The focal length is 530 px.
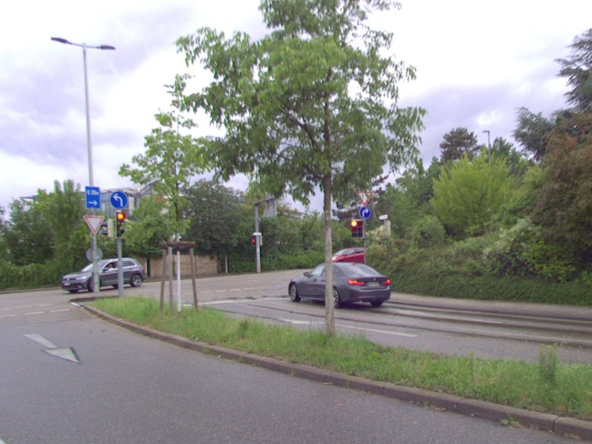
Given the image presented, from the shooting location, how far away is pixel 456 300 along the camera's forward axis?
58.8 feet

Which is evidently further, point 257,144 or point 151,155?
point 151,155

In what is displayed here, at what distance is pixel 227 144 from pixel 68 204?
39130 millimetres

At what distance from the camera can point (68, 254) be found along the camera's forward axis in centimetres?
4286

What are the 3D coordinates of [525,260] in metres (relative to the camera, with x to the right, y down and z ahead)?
(7.39, 1.18, 16.23)

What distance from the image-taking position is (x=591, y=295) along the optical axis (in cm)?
1416

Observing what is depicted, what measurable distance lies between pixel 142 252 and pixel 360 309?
31904 millimetres

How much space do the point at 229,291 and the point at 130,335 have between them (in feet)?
44.4

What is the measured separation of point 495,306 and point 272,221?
34.7m

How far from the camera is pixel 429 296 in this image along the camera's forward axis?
19188 mm

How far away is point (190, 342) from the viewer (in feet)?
32.3

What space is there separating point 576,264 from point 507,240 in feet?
7.30

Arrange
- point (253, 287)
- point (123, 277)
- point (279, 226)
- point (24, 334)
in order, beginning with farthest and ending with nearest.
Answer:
point (279, 226), point (123, 277), point (253, 287), point (24, 334)

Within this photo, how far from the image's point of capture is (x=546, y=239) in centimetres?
1616

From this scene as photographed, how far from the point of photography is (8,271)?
42307mm

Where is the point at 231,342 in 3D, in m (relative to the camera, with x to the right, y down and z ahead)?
(-1.09, 2.02, 9.22)

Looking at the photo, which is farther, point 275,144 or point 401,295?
point 401,295

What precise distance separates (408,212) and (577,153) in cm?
6139

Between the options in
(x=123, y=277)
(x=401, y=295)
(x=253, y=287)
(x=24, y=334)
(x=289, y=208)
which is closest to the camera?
(x=24, y=334)

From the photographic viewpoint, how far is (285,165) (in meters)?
8.51

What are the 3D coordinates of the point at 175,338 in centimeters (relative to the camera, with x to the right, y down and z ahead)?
(-227, 217, 1041)

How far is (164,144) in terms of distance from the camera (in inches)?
485

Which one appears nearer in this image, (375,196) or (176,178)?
(375,196)
